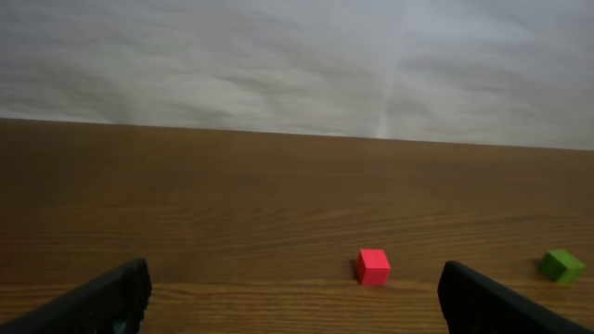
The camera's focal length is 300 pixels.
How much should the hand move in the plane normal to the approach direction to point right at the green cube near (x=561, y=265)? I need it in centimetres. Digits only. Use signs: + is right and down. (+29.5, +17.6)
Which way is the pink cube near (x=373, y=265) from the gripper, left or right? right
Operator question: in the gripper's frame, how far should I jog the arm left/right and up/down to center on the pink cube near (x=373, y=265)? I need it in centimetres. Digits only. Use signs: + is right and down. (+7.4, +15.1)
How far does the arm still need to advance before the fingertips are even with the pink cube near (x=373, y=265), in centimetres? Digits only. 16.2
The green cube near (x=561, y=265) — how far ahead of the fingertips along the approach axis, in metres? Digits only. 0.201
